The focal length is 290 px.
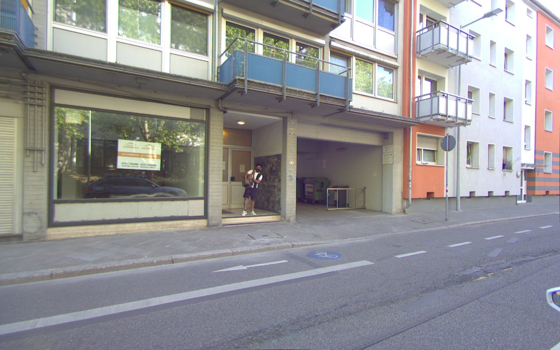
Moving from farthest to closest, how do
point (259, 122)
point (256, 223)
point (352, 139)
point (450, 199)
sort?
point (450, 199) > point (352, 139) > point (259, 122) > point (256, 223)

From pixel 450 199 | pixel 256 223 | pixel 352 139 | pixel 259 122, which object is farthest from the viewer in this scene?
pixel 450 199

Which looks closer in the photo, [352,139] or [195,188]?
[195,188]

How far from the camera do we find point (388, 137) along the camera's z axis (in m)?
12.3

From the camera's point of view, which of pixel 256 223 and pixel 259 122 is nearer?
pixel 256 223

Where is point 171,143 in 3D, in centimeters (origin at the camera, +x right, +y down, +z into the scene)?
(-509, -146, 1316)

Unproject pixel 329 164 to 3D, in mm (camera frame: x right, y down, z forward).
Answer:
(2618, -692, 15902)

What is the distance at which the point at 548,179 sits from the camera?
795 inches

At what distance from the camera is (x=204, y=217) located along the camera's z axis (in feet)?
27.1

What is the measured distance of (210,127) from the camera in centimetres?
824

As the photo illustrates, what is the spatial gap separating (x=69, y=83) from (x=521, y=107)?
2314 centimetres

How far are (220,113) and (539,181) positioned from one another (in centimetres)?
2230

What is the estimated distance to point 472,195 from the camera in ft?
51.0

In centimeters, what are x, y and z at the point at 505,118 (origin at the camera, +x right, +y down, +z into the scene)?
(1351, -341, 1739)

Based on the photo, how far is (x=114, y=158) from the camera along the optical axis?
23.5ft

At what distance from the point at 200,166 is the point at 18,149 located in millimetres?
4119

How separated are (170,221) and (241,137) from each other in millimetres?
4853

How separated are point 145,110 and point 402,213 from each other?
10.1 m

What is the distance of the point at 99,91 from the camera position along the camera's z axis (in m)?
6.91

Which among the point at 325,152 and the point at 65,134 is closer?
the point at 65,134

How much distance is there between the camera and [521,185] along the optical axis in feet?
62.8

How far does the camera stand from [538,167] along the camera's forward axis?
1938 centimetres

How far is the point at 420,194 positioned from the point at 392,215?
8.99ft
